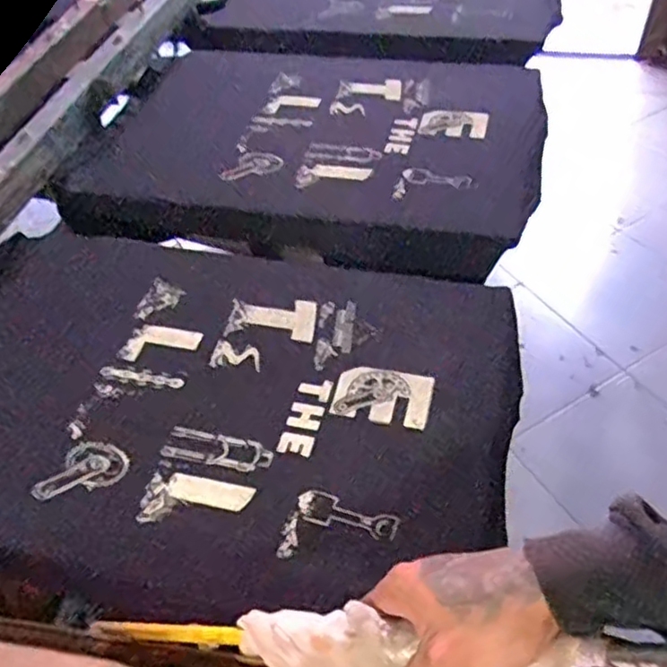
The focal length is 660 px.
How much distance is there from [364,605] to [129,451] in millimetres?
333

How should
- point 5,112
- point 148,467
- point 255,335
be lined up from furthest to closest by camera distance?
point 5,112
point 255,335
point 148,467

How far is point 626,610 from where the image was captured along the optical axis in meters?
0.340

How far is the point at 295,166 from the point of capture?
2.942 feet

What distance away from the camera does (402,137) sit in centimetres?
91.2

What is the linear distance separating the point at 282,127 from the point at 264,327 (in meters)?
0.361

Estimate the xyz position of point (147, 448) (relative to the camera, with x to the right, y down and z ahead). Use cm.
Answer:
(-17.8, 11.1, 63.5)

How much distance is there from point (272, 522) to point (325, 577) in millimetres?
67

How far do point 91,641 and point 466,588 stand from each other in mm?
285

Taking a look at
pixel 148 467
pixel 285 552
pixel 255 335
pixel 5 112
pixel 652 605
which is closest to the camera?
pixel 652 605

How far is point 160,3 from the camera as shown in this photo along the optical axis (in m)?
1.182

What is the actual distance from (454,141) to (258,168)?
10.66 inches

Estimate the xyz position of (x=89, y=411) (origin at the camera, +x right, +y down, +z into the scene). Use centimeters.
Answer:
(-24.7, 7.8, 66.9)

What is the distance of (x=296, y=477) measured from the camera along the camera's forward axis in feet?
1.989

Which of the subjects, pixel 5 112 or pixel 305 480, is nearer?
pixel 305 480

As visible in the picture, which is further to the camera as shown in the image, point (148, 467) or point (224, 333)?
point (224, 333)

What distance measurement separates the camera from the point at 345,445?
0.625 meters

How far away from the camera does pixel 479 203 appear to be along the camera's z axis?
0.825 metres

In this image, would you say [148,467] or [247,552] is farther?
[148,467]

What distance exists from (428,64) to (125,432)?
27.80 inches

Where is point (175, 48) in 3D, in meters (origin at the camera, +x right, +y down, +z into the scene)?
(-0.291, -0.524, 1.218)

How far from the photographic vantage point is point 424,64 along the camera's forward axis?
1.004 meters

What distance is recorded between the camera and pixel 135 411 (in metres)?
0.664
